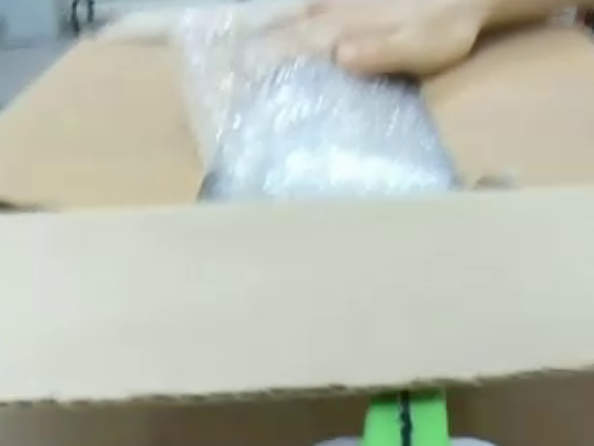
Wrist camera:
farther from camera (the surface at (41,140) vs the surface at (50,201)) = The surface at (41,140).
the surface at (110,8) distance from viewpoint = 3933 millimeters.
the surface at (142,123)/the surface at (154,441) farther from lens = The surface at (142,123).
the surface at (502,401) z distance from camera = 277 millimeters.
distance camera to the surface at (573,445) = 251 millimeters.
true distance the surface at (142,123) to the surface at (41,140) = 52 millimeters.
